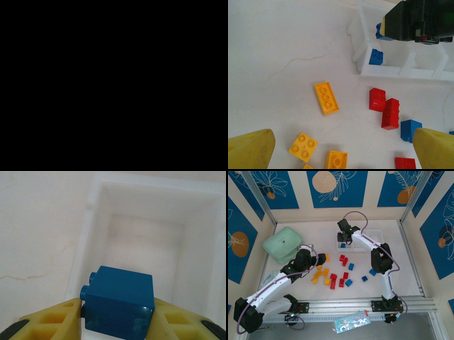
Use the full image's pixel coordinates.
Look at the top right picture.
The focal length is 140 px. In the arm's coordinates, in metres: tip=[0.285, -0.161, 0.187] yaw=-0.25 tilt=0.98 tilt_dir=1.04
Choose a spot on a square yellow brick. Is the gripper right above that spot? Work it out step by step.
Square yellow brick: at (303, 147)
Going straight down, the gripper lands at: (309, 147)
Error right in the picture ≈ -0.010 m
Error up in the picture ≈ -0.002 m
Picture right, in the arm's axes = (cos(yaw), sin(yaw)) = (cos(-0.25), sin(-0.25)) = (0.969, -0.247)
Picture up, in the arm's axes = (-sin(yaw), cos(yaw)) = (0.247, 0.969)
Move = error right * picture right + error up * picture up = -0.010 * (0.969, -0.247) + (-0.002) * (0.247, 0.969) = (-0.010, 0.001) m
New position = tip + move = (0.285, -0.161) + (-0.010, 0.001) = (0.275, -0.160) m
Length of the move = sqrt((-0.010)^2 + 0.001^2) = 0.010 m
Lined up (within 0.02 m)? 0.010 < 0.02, so yes
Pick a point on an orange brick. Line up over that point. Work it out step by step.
Orange brick: at (335, 162)
Going straight down, the gripper lands at: (309, 147)
Error right in the picture ≈ 0.048 m
Error up in the picture ≈ -0.022 m
Picture right, in the arm's axes = (cos(yaw), sin(yaw)) = (cos(-0.25), sin(-0.25)) = (0.969, -0.247)
Picture up, in the arm's axes = (-sin(yaw), cos(yaw)) = (0.247, 0.969)
Move = error right * picture right + error up * picture up = 0.048 * (0.969, -0.247) + (-0.022) * (0.247, 0.969) = (0.041, -0.033) m
New position = tip + move = (0.285, -0.161) + (0.041, -0.033) = (0.326, -0.194) m
Length of the move = sqrt(0.041^2 + (-0.033)^2) = 0.053 m
Lined up to begin with (within 0.02 m)? 0.053 >= 0.02, so no
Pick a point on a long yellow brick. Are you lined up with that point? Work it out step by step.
Long yellow brick: at (326, 98)
Going straight down, the gripper lands at: (309, 147)
Error right in the picture ≈ 0.030 m
Error up in the picture ≈ 0.091 m
Picture right, in the arm's axes = (cos(yaw), sin(yaw)) = (cos(-0.25), sin(-0.25)) = (0.969, -0.247)
Picture up, in the arm's axes = (-sin(yaw), cos(yaw)) = (0.247, 0.969)
Move = error right * picture right + error up * picture up = 0.030 * (0.969, -0.247) + 0.091 * (0.247, 0.969) = (0.052, 0.081) m
New position = tip + move = (0.285, -0.161) + (0.052, 0.081) = (0.337, -0.080) m
Length of the move = sqrt(0.052^2 + 0.081^2) = 0.096 m
Lined up (within 0.02 m)? 0.096 >= 0.02, so no
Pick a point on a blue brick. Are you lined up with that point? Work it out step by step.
Blue brick: at (411, 129)
Going straight down, the gripper lands at: (309, 147)
Error right in the picture ≈ 0.210 m
Error up in the picture ≈ 0.035 m
Picture right, in the arm's axes = (cos(yaw), sin(yaw)) = (cos(-0.25), sin(-0.25)) = (0.969, -0.247)
Picture up, in the arm's axes = (-sin(yaw), cos(yaw)) = (0.247, 0.969)
Move = error right * picture right + error up * picture up = 0.210 * (0.969, -0.247) + 0.035 * (0.247, 0.969) = (0.212, -0.018) m
New position = tip + move = (0.285, -0.161) + (0.212, -0.018) = (0.497, -0.179) m
Length of the move = sqrt(0.212^2 + (-0.018)^2) = 0.213 m
Lined up (within 0.02 m)? 0.213 >= 0.02, so no
